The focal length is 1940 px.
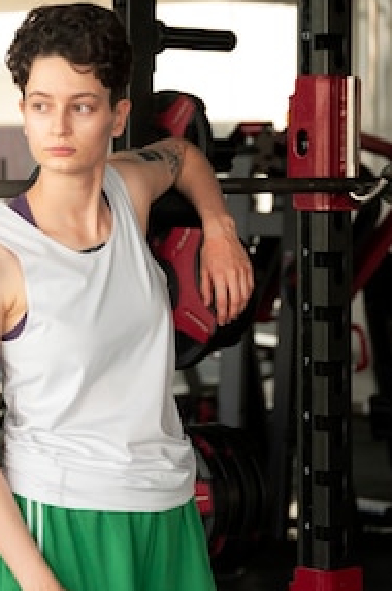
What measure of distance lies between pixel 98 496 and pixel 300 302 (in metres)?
0.89

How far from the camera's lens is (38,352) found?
228cm

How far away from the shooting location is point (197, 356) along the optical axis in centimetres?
302

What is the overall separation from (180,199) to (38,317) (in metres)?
0.60

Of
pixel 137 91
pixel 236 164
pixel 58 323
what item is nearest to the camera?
pixel 58 323

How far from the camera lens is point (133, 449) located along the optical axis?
7.61 ft

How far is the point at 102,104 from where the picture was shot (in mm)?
2294

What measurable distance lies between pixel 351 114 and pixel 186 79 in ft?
20.6

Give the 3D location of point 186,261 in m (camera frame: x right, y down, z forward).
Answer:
(-0.01, -0.05, 2.96)

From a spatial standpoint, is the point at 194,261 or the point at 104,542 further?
the point at 194,261

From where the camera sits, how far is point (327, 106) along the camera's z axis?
3.04m

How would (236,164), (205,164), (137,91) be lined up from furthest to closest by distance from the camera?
(236,164)
(137,91)
(205,164)

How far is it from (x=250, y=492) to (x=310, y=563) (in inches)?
7.5

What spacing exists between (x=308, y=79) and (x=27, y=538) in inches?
42.8

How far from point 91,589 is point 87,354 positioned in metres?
0.28

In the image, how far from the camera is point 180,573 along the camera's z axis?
2407mm

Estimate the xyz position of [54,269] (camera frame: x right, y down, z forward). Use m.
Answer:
(-0.17, -0.03, 2.28)

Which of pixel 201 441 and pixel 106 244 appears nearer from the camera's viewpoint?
pixel 106 244

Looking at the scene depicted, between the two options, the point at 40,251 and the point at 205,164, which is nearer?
the point at 40,251

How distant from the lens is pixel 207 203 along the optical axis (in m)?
2.68

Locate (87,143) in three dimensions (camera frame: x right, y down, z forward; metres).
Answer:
(-0.13, -0.18, 2.29)

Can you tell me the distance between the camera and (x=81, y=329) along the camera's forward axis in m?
2.28

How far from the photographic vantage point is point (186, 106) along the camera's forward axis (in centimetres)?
317
